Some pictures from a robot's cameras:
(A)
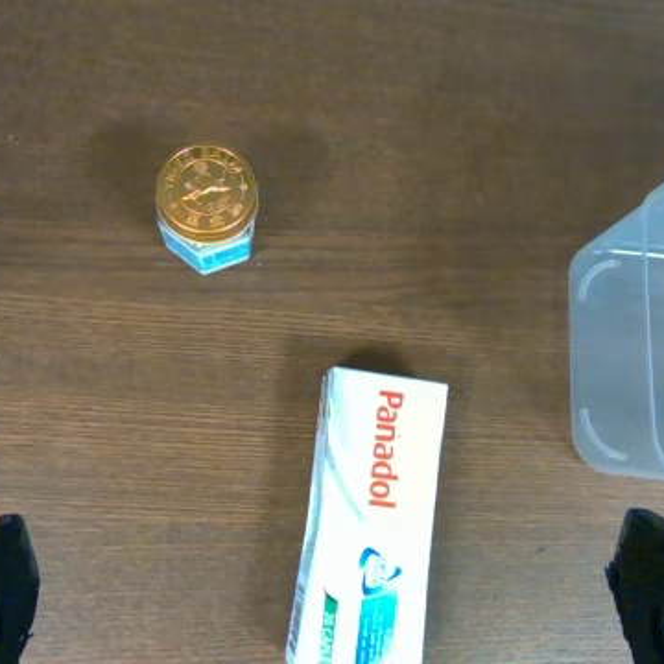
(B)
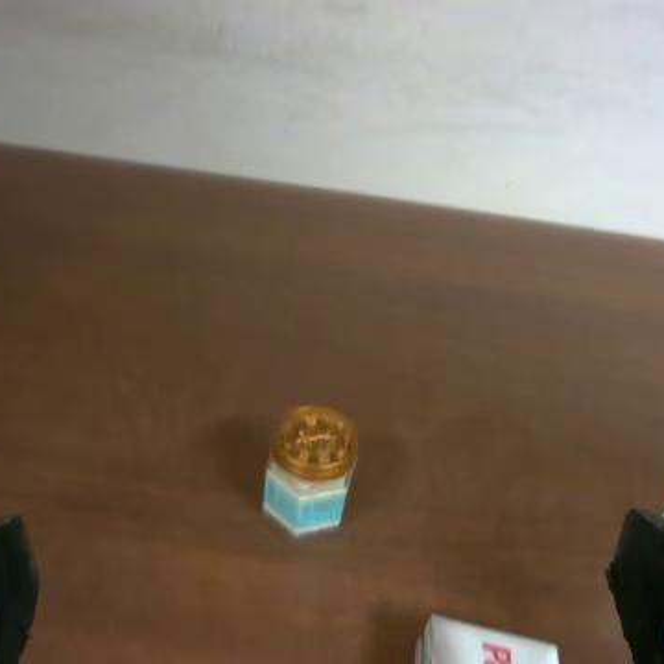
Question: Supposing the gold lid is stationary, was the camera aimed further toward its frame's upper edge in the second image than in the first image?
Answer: yes

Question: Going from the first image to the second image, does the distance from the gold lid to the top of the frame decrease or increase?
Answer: increase

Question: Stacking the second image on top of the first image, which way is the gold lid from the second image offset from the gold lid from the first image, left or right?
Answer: right

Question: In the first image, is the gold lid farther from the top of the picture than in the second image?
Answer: no

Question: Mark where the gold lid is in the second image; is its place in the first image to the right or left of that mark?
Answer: left

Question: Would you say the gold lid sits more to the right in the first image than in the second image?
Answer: no

